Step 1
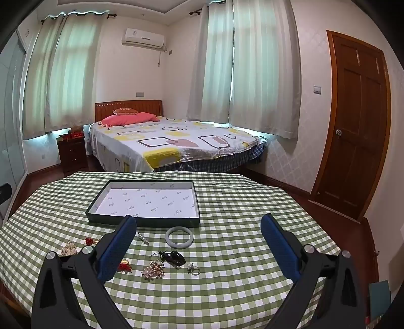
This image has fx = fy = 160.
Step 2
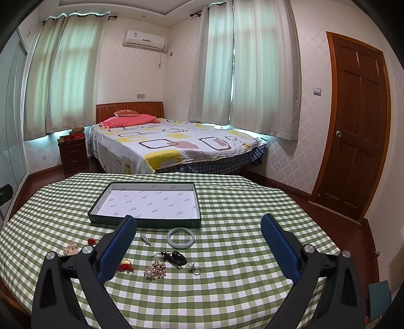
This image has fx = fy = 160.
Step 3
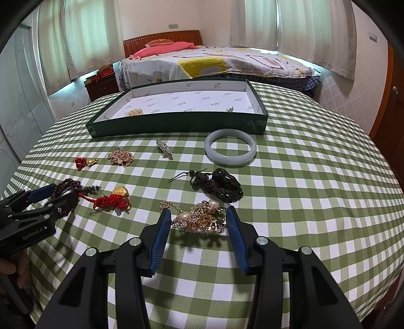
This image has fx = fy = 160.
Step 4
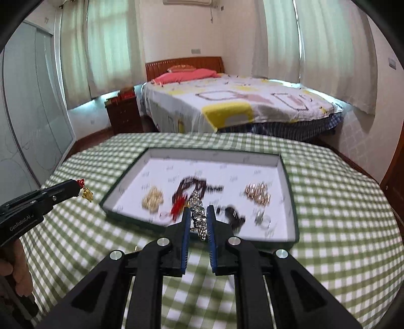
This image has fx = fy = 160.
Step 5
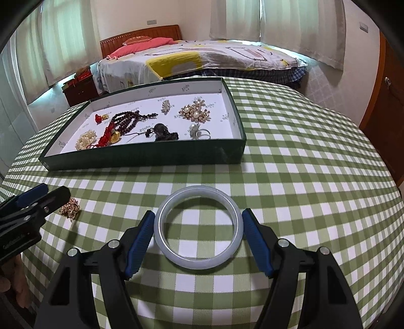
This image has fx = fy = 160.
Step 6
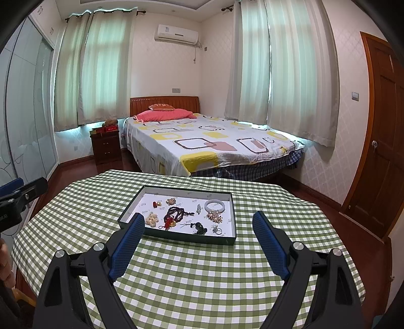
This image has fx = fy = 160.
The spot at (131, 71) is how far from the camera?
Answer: Its depth is about 76.0 inches.
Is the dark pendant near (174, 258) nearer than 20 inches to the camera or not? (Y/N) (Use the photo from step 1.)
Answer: Y
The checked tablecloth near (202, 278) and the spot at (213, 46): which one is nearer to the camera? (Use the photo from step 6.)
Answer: Looks like the checked tablecloth near (202, 278).
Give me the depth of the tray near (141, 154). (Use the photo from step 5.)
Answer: Somewhere near 6.1 inches.
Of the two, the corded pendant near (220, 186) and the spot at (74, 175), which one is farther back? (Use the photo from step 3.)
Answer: My answer is the spot at (74, 175).
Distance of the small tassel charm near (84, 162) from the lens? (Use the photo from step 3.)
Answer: The small tassel charm near (84, 162) sits about 7.9 inches away.
